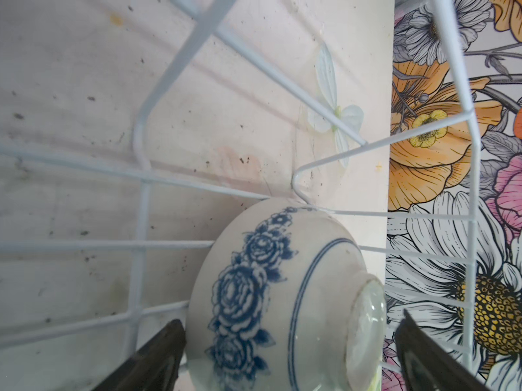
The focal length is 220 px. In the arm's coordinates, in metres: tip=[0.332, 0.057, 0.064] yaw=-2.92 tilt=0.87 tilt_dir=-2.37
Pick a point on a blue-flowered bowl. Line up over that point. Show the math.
Blue-flowered bowl: pixel (277, 291)
Where the gripper would land: (286, 332)
Gap right in the picture ≈ -0.010 m
Gap up in the picture ≈ 0.022 m
Picture right, in the arm's axes = (cos(yaw), sin(yaw)) = (cos(-2.92), sin(-2.92)) = (-0.976, -0.220)
Picture up, in the arm's axes = (-sin(yaw), cos(yaw)) = (0.220, -0.976)
Move = gap right · picture right + gap up · picture up = -0.010 · (-0.976, -0.220) + 0.022 · (0.220, -0.976) = (0.015, -0.019) m
Target = tip + move = (0.332, 0.057) + (0.015, -0.019) = (0.347, 0.038) m
Distance to move = √(0.015² + (-0.019)²) = 0.024 m
Lined up already (within 0.02 m)? 0.024 ≥ 0.02, so no
